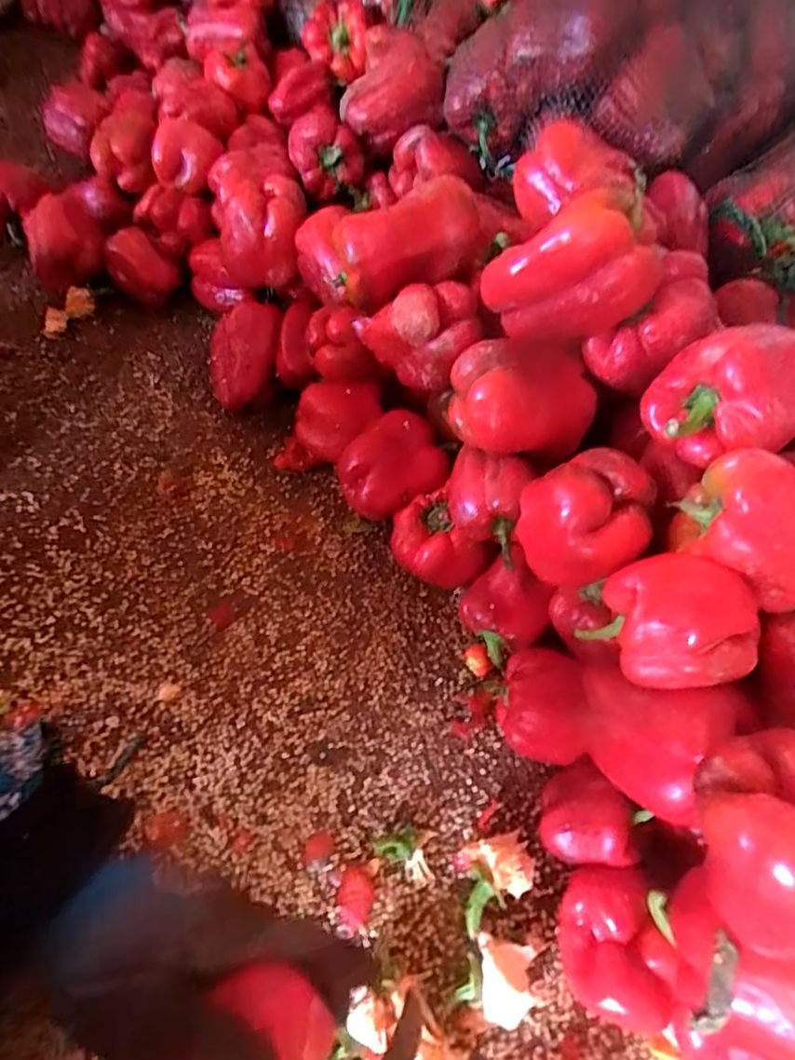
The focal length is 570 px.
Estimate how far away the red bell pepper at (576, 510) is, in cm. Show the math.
Endpoints: (524, 556), (654, 482)
Actual span ≈ 11.0 cm
Span in pixels = √((654 - 524)² + (556 - 482)²) = 150 px
Depth = focal length × actual span / span in pixels = 570 × 11.0 / 150 = 41.8 cm
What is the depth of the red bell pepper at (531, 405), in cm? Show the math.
Endpoints: (449, 399), (597, 398)
Actual span ≈ 12.4 cm
Span in pixels = √((597 - 449)² + (399 - 398)²) = 148 px
Depth = focal length × actual span / span in pixels = 570 × 12.4 / 148 = 47.8 cm
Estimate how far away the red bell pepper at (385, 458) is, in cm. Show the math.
Endpoints: (342, 494), (434, 436)
Actual span ≈ 11.3 cm
Span in pixels = √((434 - 342)² + (494 - 436)²) = 109 px
Depth = focal length × actual span / span in pixels = 570 × 11.3 / 109 = 59.1 cm
